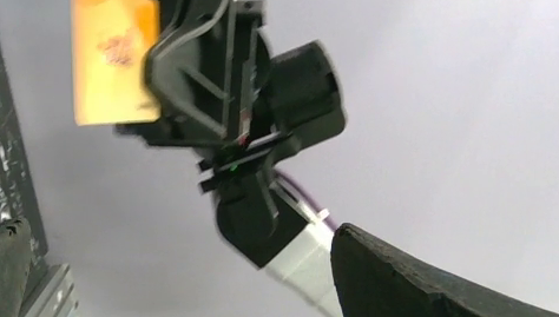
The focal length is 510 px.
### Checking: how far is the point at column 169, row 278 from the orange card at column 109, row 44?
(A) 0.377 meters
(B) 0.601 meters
B

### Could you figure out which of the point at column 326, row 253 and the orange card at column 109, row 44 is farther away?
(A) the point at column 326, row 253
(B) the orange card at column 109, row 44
A

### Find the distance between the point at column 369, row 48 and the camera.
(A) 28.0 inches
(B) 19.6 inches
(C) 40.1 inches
A

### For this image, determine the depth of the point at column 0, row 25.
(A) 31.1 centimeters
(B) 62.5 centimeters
B

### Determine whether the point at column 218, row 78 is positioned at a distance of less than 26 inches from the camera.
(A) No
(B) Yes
B

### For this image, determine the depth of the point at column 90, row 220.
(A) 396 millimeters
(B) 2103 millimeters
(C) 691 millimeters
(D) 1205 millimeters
C

